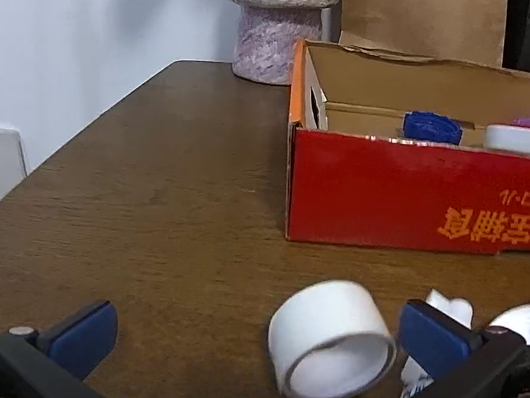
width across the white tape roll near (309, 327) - 42 millimeters.
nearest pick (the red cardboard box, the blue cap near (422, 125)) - The red cardboard box.
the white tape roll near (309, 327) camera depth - 147 millimeters.
